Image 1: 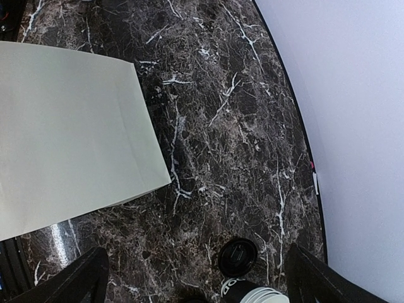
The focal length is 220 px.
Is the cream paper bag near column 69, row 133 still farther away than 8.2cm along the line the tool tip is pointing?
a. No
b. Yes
b. Yes
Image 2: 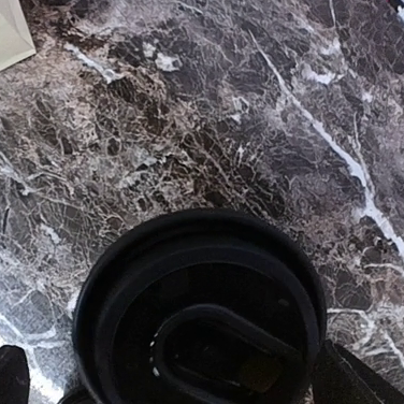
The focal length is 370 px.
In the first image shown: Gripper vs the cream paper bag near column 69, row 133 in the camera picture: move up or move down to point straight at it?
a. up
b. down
a. up
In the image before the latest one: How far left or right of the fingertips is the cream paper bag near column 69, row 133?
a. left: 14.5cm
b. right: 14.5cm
a. left: 14.5cm
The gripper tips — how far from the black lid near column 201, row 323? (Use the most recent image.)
1.7cm
